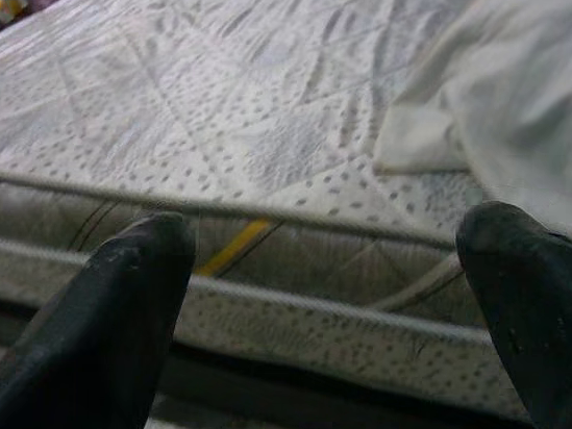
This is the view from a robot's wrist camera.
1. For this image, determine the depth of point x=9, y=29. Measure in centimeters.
About 71.9 cm.
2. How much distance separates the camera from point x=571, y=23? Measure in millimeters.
It's about 251 mm away.
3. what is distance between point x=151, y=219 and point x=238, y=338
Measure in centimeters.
About 35.9 cm apart.
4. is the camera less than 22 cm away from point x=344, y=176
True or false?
false
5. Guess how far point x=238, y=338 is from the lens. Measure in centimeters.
Around 42.9 cm.
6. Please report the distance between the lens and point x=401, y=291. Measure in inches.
It's roughly 12.0 in from the lens.
